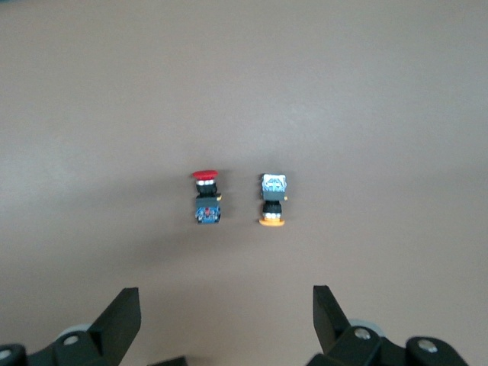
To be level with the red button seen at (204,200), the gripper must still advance 278 mm.
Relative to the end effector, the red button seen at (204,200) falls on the left.
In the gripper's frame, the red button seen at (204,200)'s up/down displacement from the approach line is 4 mm up.
